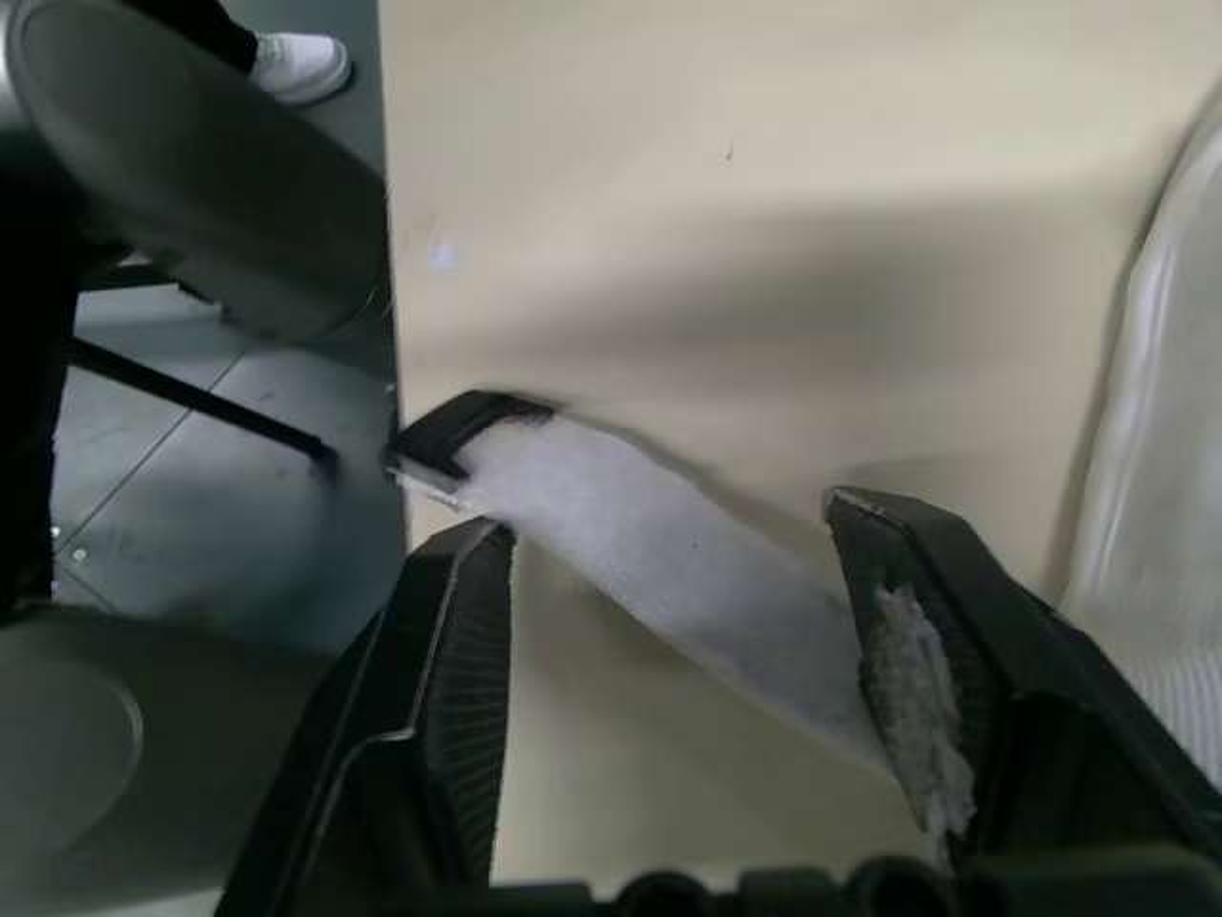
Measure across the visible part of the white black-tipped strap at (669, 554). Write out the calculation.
Real size ≈ 2.2 cm
Edges: (632, 615), (711, 486)
Apparent size = √((711 - 632)² + (615 - 486)²) = 151 px
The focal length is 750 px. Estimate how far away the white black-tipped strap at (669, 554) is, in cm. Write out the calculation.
Depth = focal length × real size / apparent size = 750 × 2.2 / 151 = 10.9 cm
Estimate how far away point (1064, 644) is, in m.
0.065
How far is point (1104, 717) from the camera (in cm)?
6.1
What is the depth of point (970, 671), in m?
0.065
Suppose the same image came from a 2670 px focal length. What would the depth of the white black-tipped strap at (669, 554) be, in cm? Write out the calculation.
Depth = focal length × real size / apparent size = 2670 × 2.2 / 151 = 38.9 cm
